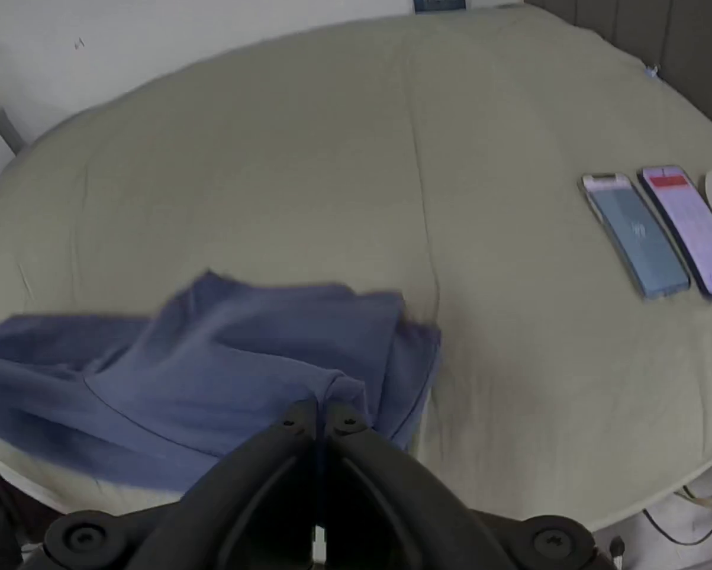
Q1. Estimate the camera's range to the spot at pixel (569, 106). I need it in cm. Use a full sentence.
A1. The camera sees the spot at pixel (569, 106) at a depth of 35.7 cm.

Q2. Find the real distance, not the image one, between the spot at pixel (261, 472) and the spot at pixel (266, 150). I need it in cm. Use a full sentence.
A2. The 3D distance between the spot at pixel (261, 472) and the spot at pixel (266, 150) comes to 40.5 cm.

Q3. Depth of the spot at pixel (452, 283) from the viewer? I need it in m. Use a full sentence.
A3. Looking through the camera, the spot at pixel (452, 283) is about 0.255 m away.

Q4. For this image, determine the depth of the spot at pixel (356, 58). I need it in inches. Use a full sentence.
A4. The spot at pixel (356, 58) appears at a camera distance of 21.5 in.

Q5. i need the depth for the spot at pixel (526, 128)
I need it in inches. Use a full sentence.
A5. The estimated depth of the spot at pixel (526, 128) from the camera is 13.6 in.

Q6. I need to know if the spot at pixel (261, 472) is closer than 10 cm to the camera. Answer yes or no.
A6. Yes

